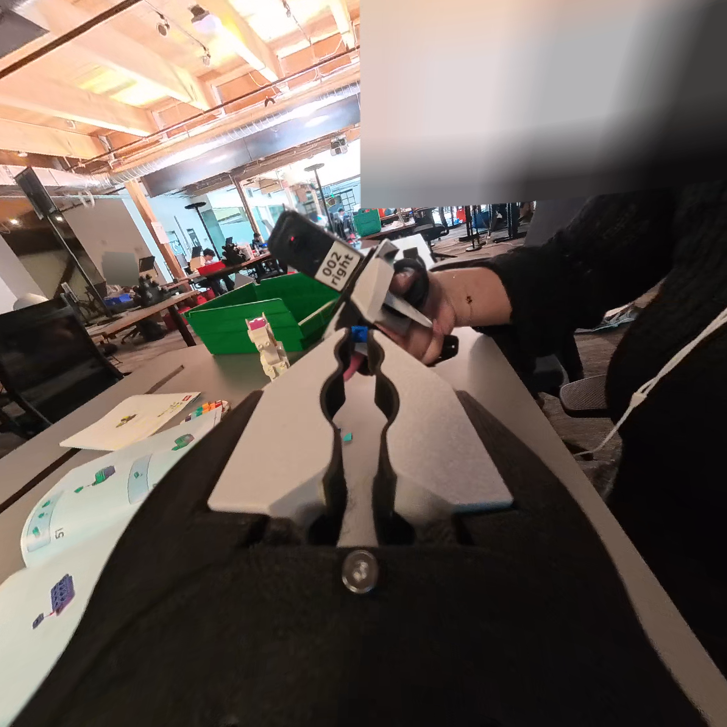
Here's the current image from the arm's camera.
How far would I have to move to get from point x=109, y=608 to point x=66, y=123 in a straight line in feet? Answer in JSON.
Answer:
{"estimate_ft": 25.3}
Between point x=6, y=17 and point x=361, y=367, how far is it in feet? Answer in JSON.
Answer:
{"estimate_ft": 11.6}
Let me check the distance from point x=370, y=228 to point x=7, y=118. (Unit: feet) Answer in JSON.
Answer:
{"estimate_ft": 17.9}
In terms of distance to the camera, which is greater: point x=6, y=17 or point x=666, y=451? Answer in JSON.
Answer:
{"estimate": "point x=6, y=17"}
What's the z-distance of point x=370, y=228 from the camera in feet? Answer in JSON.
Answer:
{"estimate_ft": 12.7}
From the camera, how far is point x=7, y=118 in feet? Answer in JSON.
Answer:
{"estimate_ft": 14.2}
